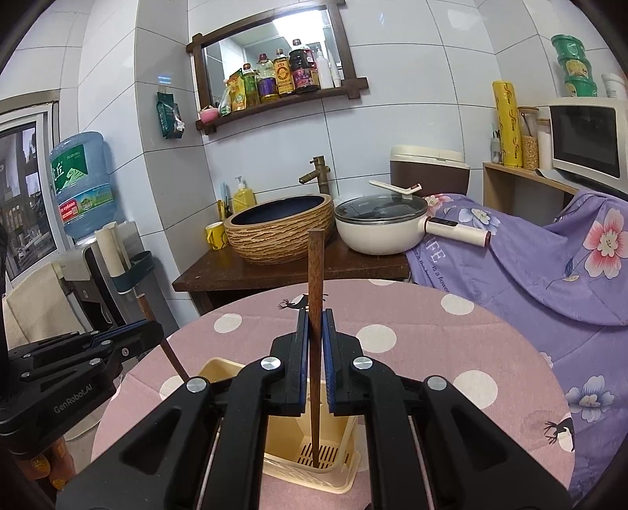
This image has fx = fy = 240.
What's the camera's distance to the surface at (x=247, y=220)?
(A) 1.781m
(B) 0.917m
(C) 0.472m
(B)
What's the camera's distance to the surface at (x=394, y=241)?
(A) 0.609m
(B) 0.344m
(A)
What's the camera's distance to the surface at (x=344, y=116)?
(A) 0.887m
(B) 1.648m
(A)
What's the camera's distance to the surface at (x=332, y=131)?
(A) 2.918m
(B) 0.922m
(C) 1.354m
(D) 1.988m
(B)
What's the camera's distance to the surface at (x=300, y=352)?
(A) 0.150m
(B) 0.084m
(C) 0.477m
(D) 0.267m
(B)
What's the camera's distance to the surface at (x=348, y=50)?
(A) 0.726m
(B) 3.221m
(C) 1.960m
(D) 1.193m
(A)
